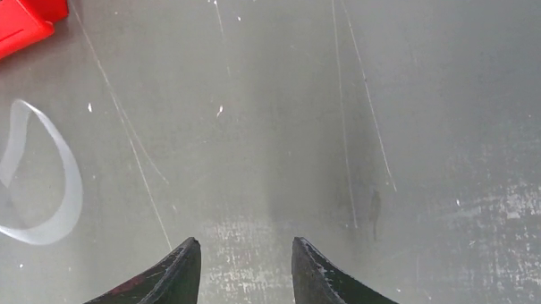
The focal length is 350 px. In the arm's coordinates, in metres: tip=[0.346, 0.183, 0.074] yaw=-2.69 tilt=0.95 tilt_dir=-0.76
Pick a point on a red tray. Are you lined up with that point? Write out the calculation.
Red tray: at (19, 17)
Going straight down, the gripper lands at: (292, 231)
Error right in the picture ≈ -0.173 m
Error up in the picture ≈ 0.138 m
Picture right, in the arm's axes = (cos(yaw), sin(yaw)) = (cos(-2.69), sin(-2.69)) = (-0.900, -0.436)
Picture up, in the arm's axes = (-sin(yaw), cos(yaw)) = (0.436, -0.900)
Move = error right · picture right + error up · picture up = -0.173 · (-0.900, -0.436) + 0.138 · (0.436, -0.900) = (0.216, -0.049) m
Target = tip + move = (0.346, 0.183) + (0.216, -0.049) = (0.562, 0.134) m
Distance to move = √(0.216² + (-0.049)²) = 0.221 m
Lined up (within 0.02 m)? 0.221 ≥ 0.02, so no
